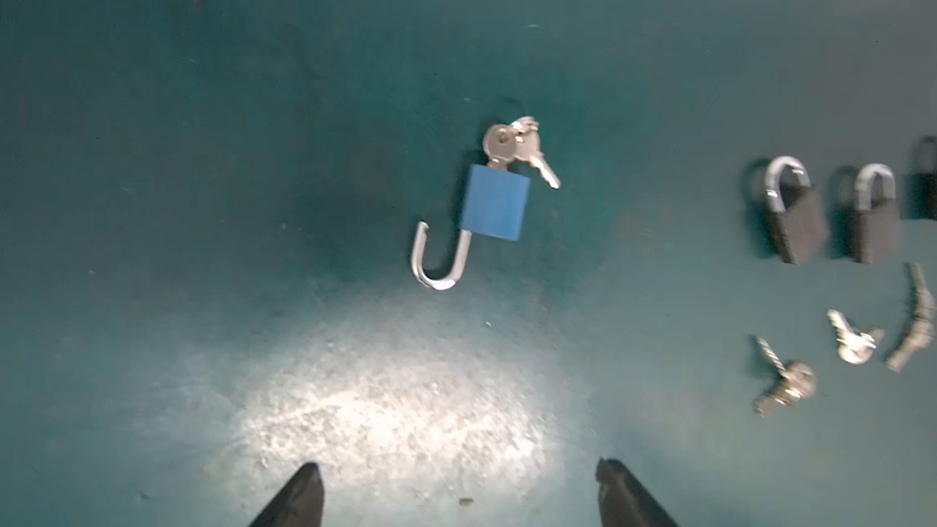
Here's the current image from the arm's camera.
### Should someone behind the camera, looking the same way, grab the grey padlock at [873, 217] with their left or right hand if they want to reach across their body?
left

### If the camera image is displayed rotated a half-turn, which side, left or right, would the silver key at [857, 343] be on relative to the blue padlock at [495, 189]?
left

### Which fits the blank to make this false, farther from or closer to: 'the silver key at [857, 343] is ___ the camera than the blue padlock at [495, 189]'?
closer to

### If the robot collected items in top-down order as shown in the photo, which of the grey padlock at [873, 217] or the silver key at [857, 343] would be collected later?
the silver key

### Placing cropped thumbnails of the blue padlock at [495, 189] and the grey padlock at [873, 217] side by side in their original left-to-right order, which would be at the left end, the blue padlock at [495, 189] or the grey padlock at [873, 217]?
the blue padlock

